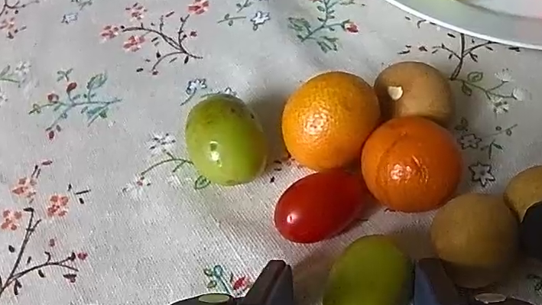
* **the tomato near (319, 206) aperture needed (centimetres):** 2.1
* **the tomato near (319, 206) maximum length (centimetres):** 3.1
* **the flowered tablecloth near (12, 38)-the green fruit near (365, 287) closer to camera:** green fruit
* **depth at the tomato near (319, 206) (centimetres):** 17.3
